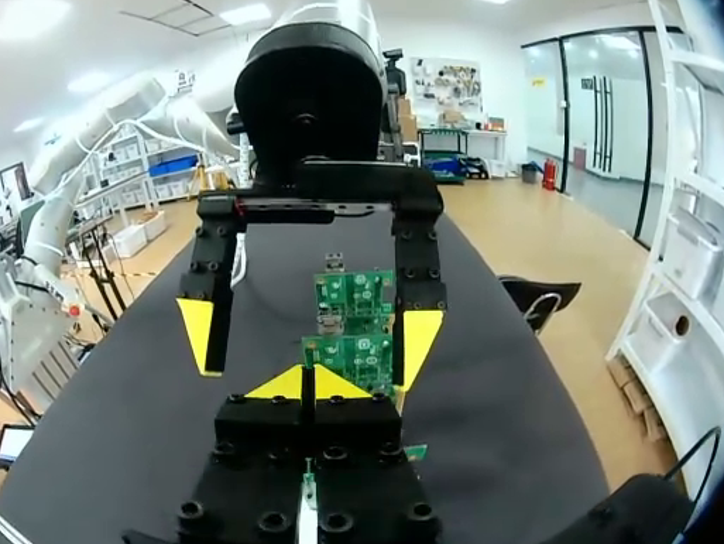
Is point 527,88 less than 6 m from the camera? True or false?
True

how far is it point 189,171 to point 527,88
(in meters) Tell me briefly.
The distance separating point 189,171 and point 527,88 is roughly 5.63 m.

Which is more close to camera, point 260,246 or point 433,130? Tell me briefly.
Point 260,246 and point 433,130 differ in depth, and the closer of them is point 260,246.

At what distance from the camera does point 522,136 appear? (in meters) Tell me briefly.
The camera is separated from point 522,136 by 4.03 m.

How far does point 555,198 lie from the point of view of this shot? (in meters) Tell me briefly.
Seen from the camera, point 555,198 lies at a depth of 3.24 m.

Give me the depth of point 189,171. (in meters) Tell me briefly.
The depth of point 189,171 is 3.88 m.

What's the z-distance of point 472,95 from the camera? (in meters) Tell me briefly.
Point 472,95 lies at roughly 3.69 m from the camera.

